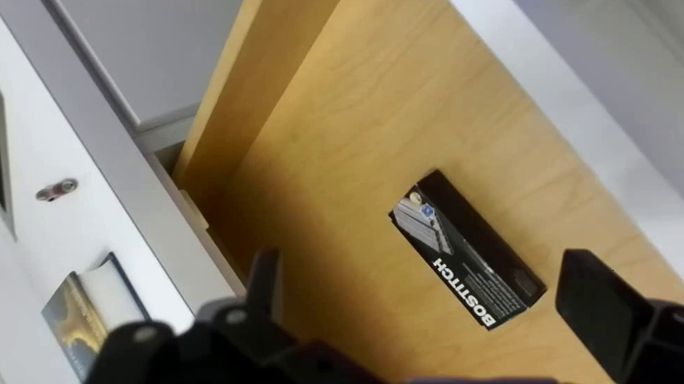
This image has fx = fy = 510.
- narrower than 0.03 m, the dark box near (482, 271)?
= No.
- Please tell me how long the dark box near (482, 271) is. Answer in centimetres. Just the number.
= 11.1
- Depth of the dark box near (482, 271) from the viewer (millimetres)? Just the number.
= 347
